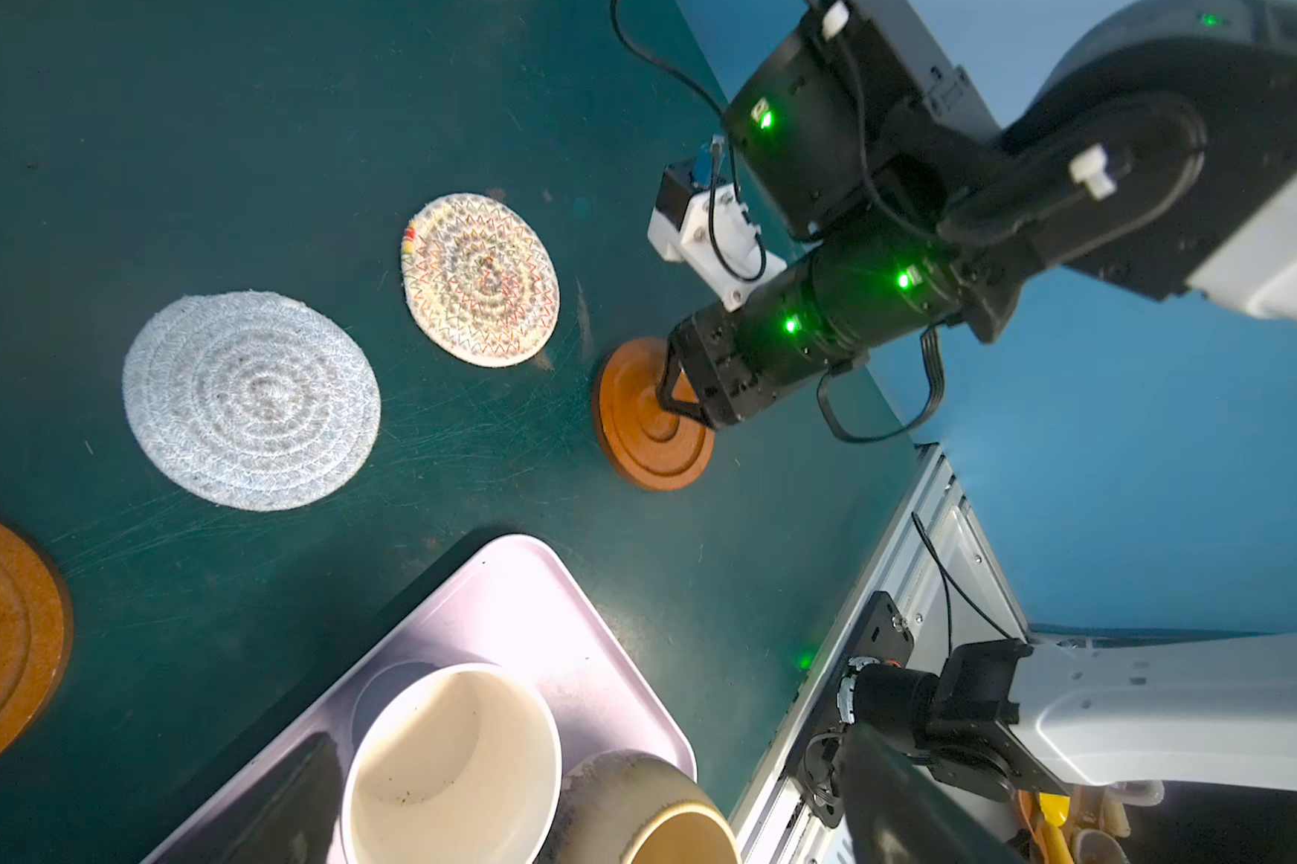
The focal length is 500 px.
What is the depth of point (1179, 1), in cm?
15.4
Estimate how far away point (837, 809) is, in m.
0.402
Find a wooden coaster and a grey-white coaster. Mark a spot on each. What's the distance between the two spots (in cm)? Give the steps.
Wooden coaster: pixel (654, 444), depth ≈ 36.1 cm
Grey-white coaster: pixel (247, 382), depth ≈ 24.7 cm
Offset in the image plane ≈ 21.8 cm
Depth offset = 36.1 - 24.7 = 11.4 cm
Straight-line distance = √(offset in the image plane² + depth offset²) = √(21.8² + 11.4²) = 24.6 cm
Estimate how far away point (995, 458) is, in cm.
54.3
